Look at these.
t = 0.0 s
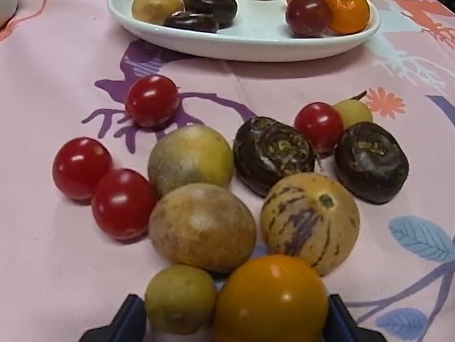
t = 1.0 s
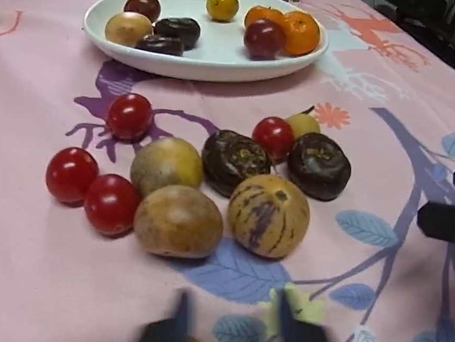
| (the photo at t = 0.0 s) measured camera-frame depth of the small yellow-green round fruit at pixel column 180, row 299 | 10.9cm. |
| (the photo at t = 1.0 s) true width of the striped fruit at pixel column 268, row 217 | 4.0cm. |
